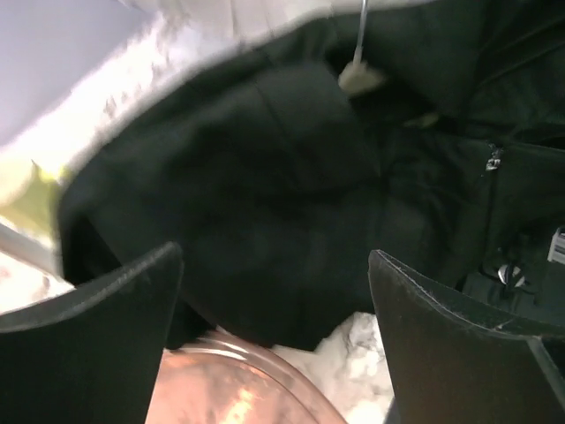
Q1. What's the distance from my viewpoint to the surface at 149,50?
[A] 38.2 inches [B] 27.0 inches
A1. [B]

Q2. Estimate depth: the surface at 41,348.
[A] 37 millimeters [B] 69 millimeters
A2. [B]

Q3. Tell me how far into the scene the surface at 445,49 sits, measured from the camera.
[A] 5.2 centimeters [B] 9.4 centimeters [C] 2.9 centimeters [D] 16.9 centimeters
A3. [D]

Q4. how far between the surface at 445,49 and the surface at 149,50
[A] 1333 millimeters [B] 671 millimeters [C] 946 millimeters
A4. [B]

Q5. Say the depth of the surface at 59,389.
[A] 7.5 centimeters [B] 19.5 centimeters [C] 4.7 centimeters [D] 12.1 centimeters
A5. [A]

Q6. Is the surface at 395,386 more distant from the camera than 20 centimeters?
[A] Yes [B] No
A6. [B]

